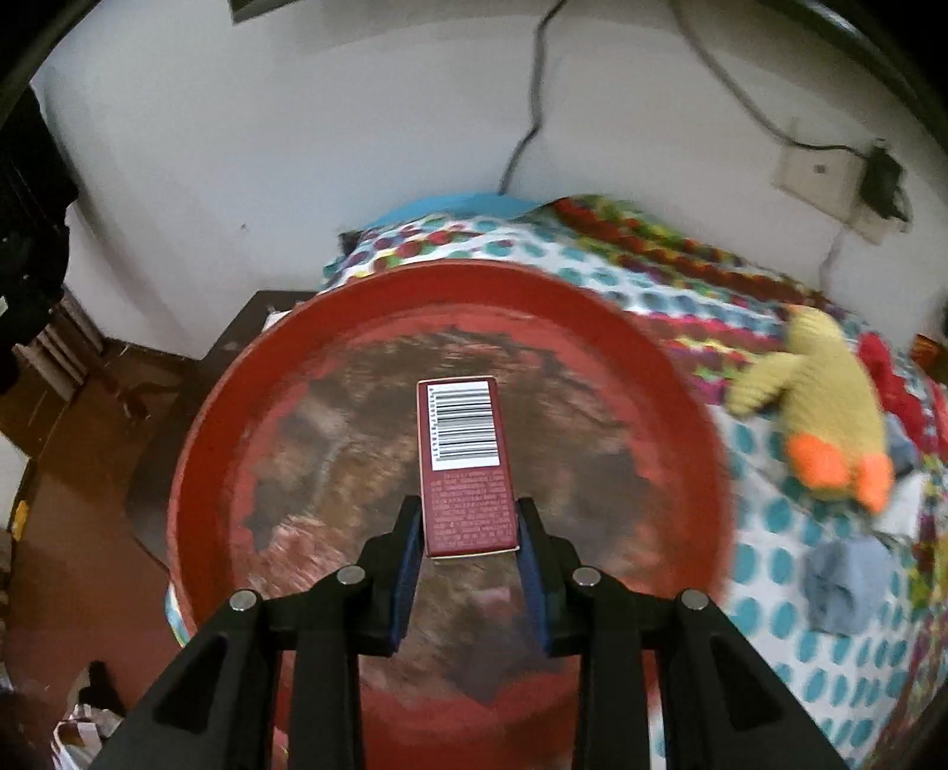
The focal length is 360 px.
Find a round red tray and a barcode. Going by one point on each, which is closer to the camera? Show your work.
Round red tray: at (195, 473), depth ≈ 18.5 cm
Barcode: at (464, 460), depth ≈ 11.5 cm
Compare the depths: 11.5 < 18.5
Closer: barcode
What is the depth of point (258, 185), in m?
0.404
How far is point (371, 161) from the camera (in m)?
0.349
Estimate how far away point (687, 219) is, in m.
0.290
